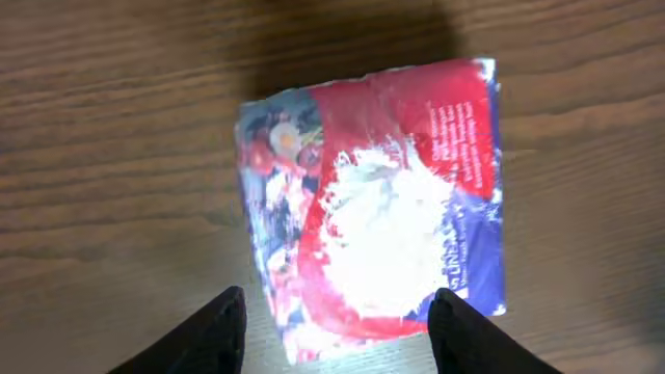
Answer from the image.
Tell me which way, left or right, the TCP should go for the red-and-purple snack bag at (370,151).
Right for the red-and-purple snack bag at (370,151).
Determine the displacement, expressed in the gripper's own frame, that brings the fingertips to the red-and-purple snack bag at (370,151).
Go 1.5 centimeters to the right, 2.5 centimeters up and 5.8 centimeters forward.
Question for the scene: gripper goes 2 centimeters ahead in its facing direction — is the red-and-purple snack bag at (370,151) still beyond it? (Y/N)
Y.
